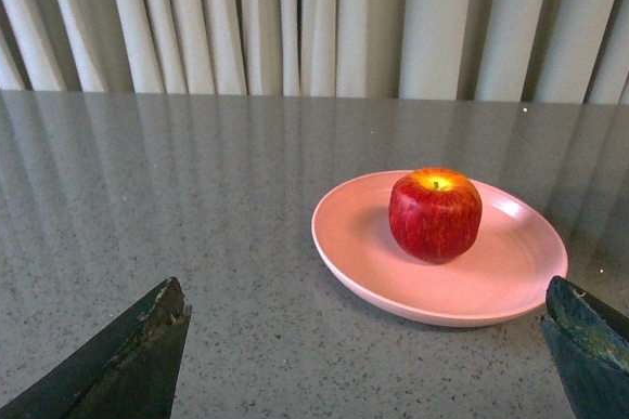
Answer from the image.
If the apple were slid to the plate @ (498, 280), which way would it move in the image, down or up?

down

to avoid bumping into the plate @ (498, 280), should the gripper go left or right?

left

In this image, should the gripper shift left or right to widen the gap between itself and the apple?

left

